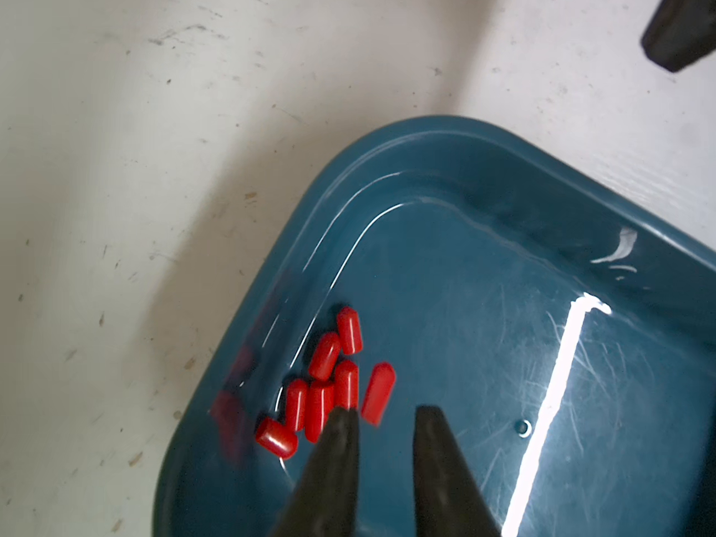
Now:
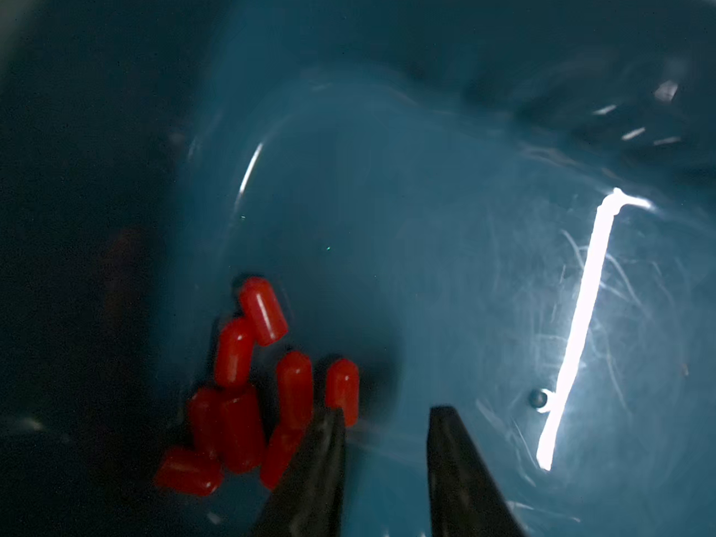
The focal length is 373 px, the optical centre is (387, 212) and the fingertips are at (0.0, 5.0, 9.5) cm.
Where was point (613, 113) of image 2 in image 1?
[584, 247]
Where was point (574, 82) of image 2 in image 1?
[562, 227]
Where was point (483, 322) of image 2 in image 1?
[491, 365]
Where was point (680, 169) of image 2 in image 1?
[621, 286]
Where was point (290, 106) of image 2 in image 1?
[391, 204]
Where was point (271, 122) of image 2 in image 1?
[379, 211]
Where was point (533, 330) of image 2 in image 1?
[522, 377]
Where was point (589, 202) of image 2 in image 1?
[565, 297]
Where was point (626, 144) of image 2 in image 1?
[591, 265]
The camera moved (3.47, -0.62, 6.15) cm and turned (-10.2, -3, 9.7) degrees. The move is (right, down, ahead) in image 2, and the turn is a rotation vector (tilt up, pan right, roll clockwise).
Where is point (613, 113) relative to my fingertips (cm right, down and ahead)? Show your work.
Match in image 1: (584, 247)
Lens distortion: small, but non-square pixels can throw off triangulation
Depth ≈ 9.0 cm
Right of the camera ≈ 5.5 cm
Down from the camera ≈ -2.2 cm
Offset = (right, down, depth) - fingertips = (5.5, -2.2, 9.0) - (0.0, 5.0, 9.5) = (5.5, -7.2, -0.5) cm
Would closing now pinch that exact spot? no
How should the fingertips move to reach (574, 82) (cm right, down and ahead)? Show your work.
Match in image 1: (562, 227)
Lens distortion: small, but non-square pixels can throw off triangulation
Depth ≈ 8.5 cm
Right of the camera ≈ 4.2 cm
Down from the camera ≈ -2.8 cm
Offset = (right, down, depth) - fingertips = (4.2, -2.8, 8.5) - (0.0, 5.0, 9.5) = (4.2, -7.8, -1.0) cm
Would closing now pinch that exact spot? no
